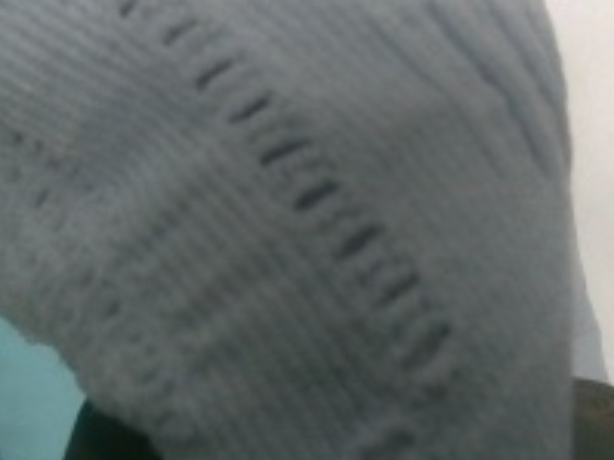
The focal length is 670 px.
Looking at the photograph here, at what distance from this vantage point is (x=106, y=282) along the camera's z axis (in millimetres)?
60

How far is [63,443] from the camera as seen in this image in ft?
0.873

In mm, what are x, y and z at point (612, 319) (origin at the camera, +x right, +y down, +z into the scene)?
(131, 39, 296)

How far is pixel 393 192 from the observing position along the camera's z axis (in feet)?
0.189

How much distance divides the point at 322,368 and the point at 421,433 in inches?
0.40

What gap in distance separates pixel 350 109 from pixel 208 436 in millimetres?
32

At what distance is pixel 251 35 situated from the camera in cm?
5.6

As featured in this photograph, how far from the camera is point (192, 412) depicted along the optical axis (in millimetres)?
61

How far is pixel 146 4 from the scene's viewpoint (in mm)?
56

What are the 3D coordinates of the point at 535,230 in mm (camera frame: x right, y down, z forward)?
(21, 0, 63)

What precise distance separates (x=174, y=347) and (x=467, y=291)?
2.6 cm

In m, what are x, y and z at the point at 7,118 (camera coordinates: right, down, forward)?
(-0.027, -0.010, 0.059)

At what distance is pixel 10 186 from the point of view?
61 millimetres

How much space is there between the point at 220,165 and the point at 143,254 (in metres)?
0.011

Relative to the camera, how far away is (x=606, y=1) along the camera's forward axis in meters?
0.291

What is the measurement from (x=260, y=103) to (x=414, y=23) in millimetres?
15

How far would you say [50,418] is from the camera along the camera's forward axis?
26.5cm

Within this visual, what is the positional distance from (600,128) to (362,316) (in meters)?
0.268
